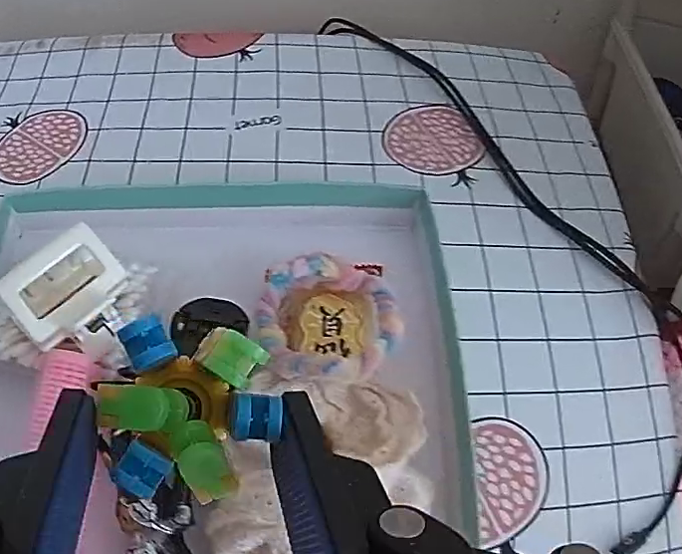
sensor-to-box at <432, 281> distance (inches) = 12
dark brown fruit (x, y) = No dark brown fruit in this image
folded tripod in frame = False
Distance (the spinner at <181, 415>, pixel <142, 97>) (inches) = 13
depth at pixel <356, 4> (inches) = 20
